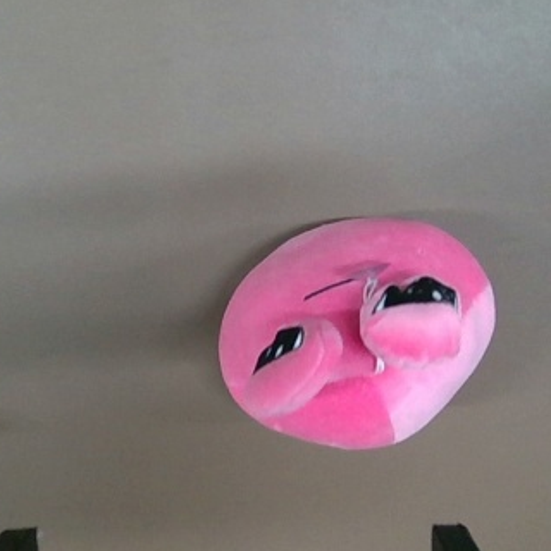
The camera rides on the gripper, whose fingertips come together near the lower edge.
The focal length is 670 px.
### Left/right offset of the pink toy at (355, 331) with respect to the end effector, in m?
0.054 meters right.

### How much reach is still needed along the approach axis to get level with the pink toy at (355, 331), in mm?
Approx. 209 millimeters.

